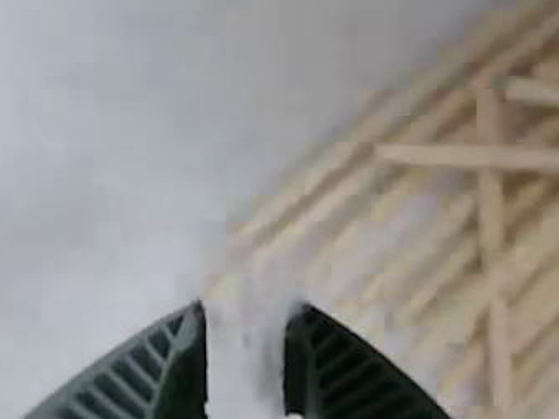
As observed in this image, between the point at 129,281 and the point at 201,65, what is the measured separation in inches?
2.38

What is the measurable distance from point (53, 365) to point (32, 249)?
34 mm

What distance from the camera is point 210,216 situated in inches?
7.45

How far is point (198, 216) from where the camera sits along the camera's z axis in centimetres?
18.9

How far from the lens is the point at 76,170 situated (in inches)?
7.33

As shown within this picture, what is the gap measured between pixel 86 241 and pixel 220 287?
3.7 centimetres

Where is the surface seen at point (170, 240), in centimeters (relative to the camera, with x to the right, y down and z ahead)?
(-2.8, 0.8, 19.2)

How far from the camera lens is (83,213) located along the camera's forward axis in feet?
0.623

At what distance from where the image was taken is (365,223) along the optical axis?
18.8 cm

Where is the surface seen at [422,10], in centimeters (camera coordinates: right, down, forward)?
(3.3, -4.6, 17.2)

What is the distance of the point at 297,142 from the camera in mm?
182

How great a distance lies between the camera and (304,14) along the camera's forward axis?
0.173 m

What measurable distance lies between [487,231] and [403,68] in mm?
44

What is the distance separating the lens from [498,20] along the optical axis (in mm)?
170

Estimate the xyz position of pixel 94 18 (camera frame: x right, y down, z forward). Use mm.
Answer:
(-44, -45, 174)

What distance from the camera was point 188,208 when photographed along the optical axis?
18.9 centimetres

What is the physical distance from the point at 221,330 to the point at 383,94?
0.246ft
